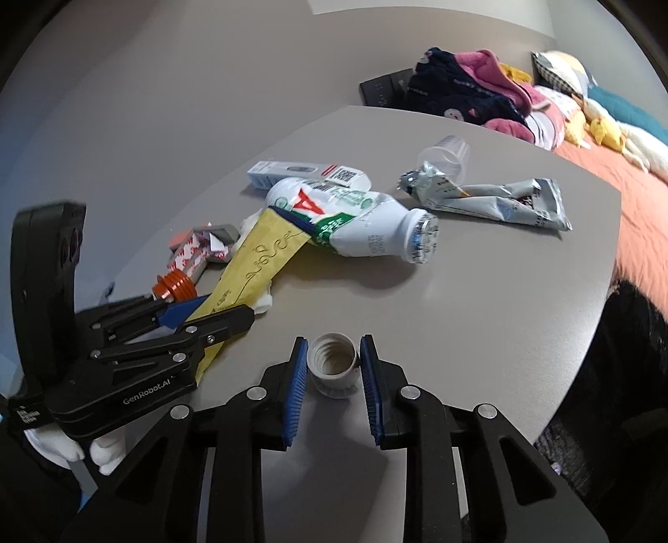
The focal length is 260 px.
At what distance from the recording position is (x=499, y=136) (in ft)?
0.753

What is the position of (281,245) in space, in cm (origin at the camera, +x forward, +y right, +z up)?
(15.8, -3.4, 2.2)

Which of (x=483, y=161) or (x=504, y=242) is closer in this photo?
(x=504, y=242)

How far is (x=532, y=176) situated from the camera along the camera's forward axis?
0.178m

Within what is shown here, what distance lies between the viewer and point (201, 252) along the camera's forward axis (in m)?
0.238

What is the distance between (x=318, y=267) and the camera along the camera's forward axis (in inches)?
7.54

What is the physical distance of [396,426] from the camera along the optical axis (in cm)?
6.6

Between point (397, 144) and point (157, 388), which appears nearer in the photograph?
point (157, 388)

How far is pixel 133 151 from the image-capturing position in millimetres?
263

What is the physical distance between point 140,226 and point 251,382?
0.366 m

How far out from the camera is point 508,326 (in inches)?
4.76

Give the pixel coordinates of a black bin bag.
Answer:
(626,326)

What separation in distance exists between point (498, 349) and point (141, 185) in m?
0.479

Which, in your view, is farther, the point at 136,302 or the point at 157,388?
the point at 136,302

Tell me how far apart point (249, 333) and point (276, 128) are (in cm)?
37.6

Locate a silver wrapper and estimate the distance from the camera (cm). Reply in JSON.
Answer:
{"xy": [501, 200], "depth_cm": 15.7}

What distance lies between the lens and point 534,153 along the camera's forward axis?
0.196 metres

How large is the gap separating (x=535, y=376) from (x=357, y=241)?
0.432 feet

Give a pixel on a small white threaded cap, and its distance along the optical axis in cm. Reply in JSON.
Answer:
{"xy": [334, 363], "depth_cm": 13.0}

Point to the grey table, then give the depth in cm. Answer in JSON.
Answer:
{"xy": [479, 292], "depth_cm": 13.9}

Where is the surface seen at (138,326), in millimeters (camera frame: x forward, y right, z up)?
(142, -140, -32)
